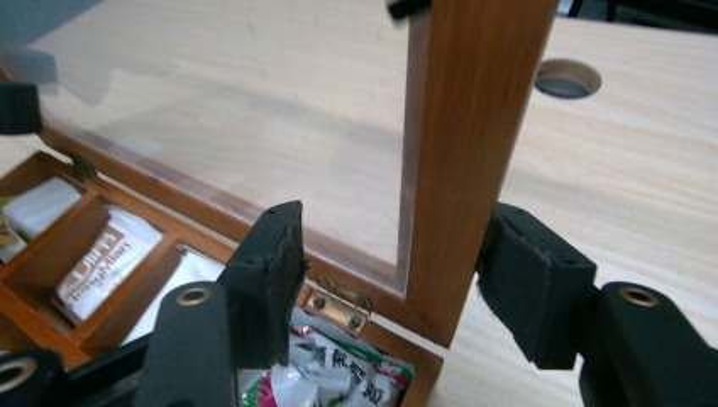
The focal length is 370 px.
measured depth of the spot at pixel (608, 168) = 22.4 centimeters
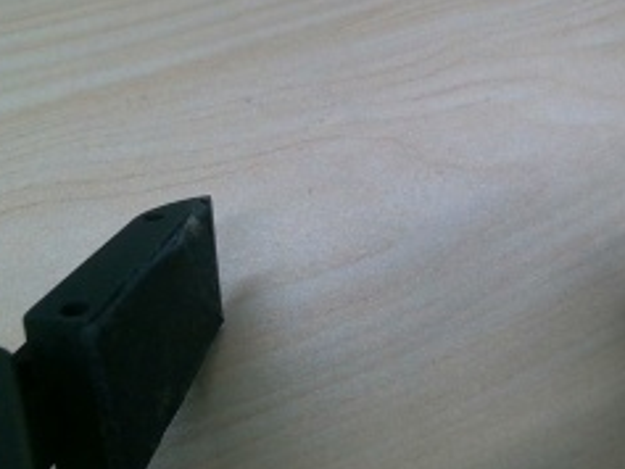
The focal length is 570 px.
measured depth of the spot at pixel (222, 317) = 10.4 centimeters
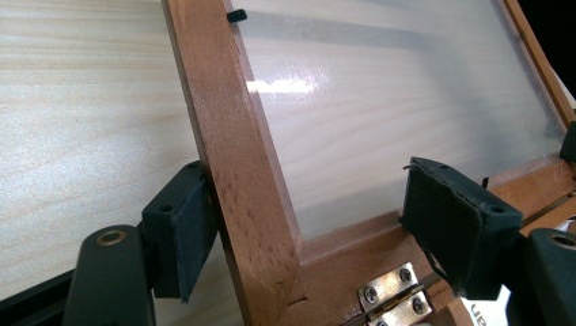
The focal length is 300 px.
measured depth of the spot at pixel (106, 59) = 13.3 centimeters
